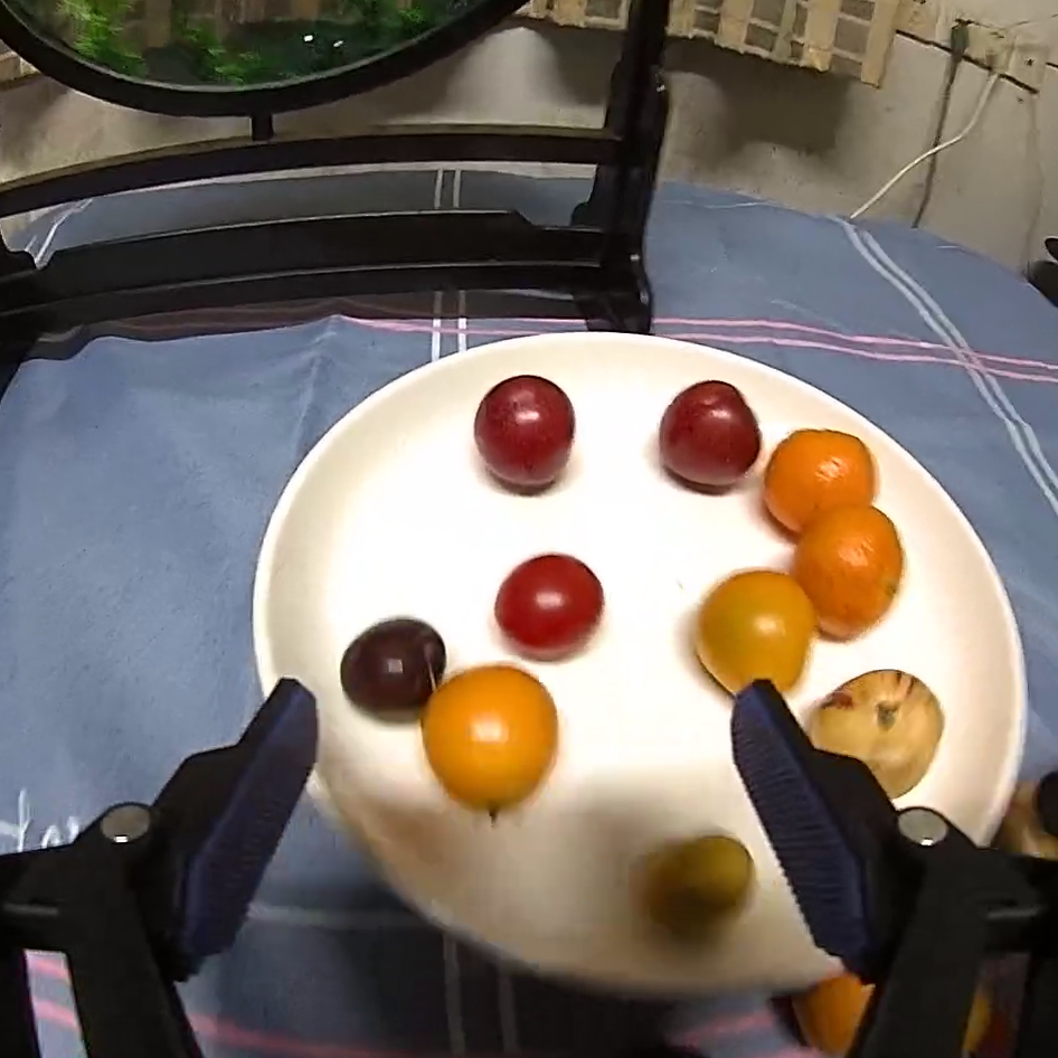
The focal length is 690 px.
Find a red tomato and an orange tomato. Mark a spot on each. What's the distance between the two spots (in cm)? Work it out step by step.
Red tomato: at (548, 601), depth ≈ 19.7 cm
Orange tomato: at (488, 734), depth ≈ 16.0 cm
Offset across the image ≈ 3.2 cm
Depth offset = 19.7 − 16.0 = 3.7 cm
Distance = √(offset across the image² + depth offset²) = √(3.2² + 3.7²) = 4.9 cm
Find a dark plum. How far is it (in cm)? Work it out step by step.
Pixel: (394, 667)
Opposite edges: (365, 712), (420, 621)
Size in pixels = √((420 − 365)² + (712 − 621)²) = 106 px
True size ≈ 2.9 cm
Depth = focal length × true size ÷ size in pixels = 690 × 2.9 ÷ 106 = 18.9 cm
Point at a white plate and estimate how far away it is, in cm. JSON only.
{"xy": [296, 512], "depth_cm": 21.1}
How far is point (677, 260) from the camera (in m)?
0.40
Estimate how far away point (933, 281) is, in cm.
42.0
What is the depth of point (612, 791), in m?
0.18
